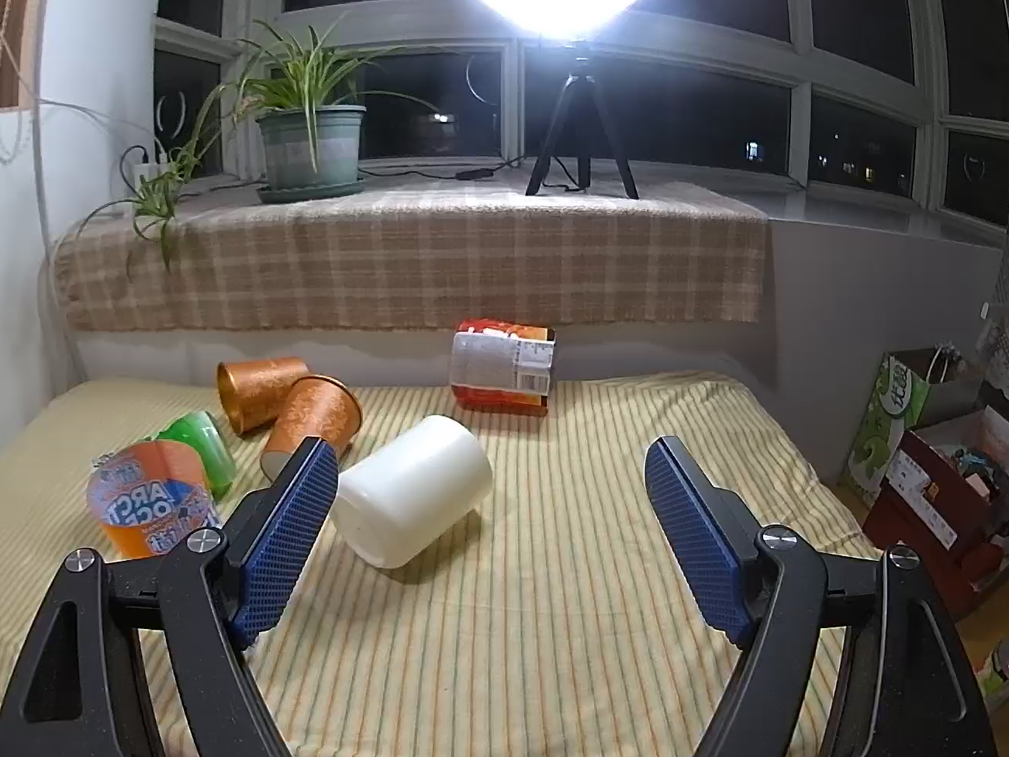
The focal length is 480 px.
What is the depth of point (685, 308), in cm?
50.1
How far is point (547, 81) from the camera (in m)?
1.093
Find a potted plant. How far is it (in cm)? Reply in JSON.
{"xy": [312, 148], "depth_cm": 44.5}
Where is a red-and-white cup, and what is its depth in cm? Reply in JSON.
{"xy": [505, 364], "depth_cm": 42.7}
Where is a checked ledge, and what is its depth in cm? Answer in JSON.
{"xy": [408, 264], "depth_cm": 47.5}
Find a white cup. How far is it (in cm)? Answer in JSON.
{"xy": [412, 501], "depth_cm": 26.2}
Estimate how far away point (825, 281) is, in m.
0.502
